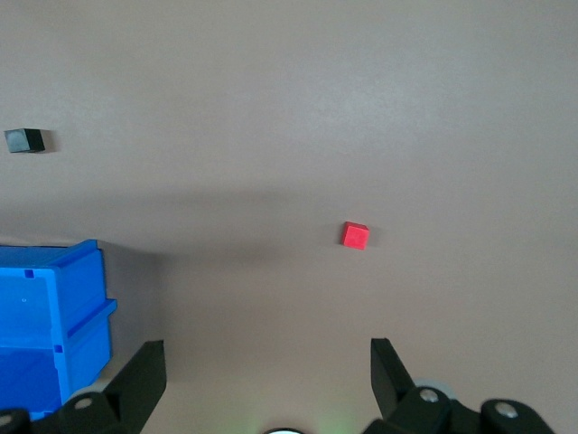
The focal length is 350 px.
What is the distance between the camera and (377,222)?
596mm

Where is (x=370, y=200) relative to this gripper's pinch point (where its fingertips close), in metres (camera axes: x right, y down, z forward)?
(0.144, -0.090, 0.424)

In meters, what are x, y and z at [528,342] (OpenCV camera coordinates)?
(0.431, 0.224, 0.628)

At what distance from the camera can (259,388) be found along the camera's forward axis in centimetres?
68.0

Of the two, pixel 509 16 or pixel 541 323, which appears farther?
pixel 541 323

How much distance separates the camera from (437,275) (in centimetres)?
61.0

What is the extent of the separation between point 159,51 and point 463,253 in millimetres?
605

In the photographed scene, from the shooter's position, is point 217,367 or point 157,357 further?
point 217,367

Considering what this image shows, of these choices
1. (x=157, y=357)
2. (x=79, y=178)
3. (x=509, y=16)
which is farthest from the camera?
(x=79, y=178)

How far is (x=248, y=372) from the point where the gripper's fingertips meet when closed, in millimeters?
568

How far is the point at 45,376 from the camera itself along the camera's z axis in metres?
0.609

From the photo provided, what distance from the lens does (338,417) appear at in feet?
2.246

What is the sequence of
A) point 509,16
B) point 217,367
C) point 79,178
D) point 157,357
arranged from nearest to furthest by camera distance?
point 157,357
point 509,16
point 79,178
point 217,367

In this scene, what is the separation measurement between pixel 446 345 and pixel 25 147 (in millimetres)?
804

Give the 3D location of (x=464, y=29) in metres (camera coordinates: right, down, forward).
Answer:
(0.261, -0.285, 0.522)

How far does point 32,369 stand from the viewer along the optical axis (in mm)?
629

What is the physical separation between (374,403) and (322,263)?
0.999 feet

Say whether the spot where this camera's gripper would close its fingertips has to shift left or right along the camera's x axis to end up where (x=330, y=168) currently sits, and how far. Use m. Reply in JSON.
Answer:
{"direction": "right", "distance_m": 0.075}

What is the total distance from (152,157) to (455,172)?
50.7 cm

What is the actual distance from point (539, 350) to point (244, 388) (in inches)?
21.82

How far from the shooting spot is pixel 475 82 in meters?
0.537

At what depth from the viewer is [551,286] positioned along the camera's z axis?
0.602 metres

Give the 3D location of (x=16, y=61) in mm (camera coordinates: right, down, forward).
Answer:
(-451, -257, 570)

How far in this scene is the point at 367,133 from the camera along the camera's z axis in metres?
0.563

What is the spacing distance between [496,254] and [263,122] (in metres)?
0.454

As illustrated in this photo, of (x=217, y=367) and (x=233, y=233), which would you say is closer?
(x=233, y=233)

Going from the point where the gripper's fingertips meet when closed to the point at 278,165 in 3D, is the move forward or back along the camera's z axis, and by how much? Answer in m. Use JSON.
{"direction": "forward", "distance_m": 0.420}
